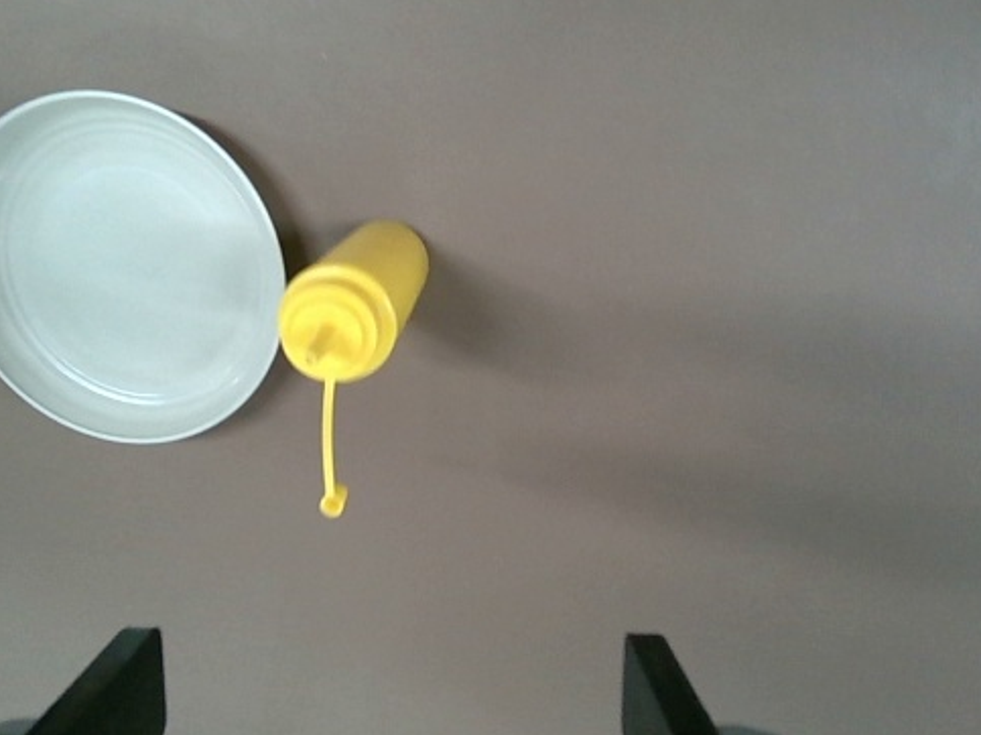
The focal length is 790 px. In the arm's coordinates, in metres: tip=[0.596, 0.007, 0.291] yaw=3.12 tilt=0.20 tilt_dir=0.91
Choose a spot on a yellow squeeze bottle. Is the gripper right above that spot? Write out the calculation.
Yellow squeeze bottle: pixel (346, 309)
Where the gripper would land: (490, 328)
Offset right in the image: about -0.045 m
Offset up in the image: about 0.041 m
Image right, in the arm's axes = (cos(yaw), sin(yaw)) = (cos(3.12), sin(3.12)) = (-1.000, 0.022)
Image up, in the arm's axes = (-sin(yaw), cos(yaw)) = (-0.022, -1.000)
Move = offset right * image right + offset up * image up = -0.045 * (-1.000, 0.022) + 0.041 * (-0.022, -1.000) = (0.044, -0.042) m
Target = tip + move = (0.596, 0.007) + (0.044, -0.042) = (0.640, -0.035) m
Length of the move = sqrt(0.044^2 + (-0.042)^2) = 0.061 m
Lined up (within 0.02 m)? 0.061 >= 0.02, so no
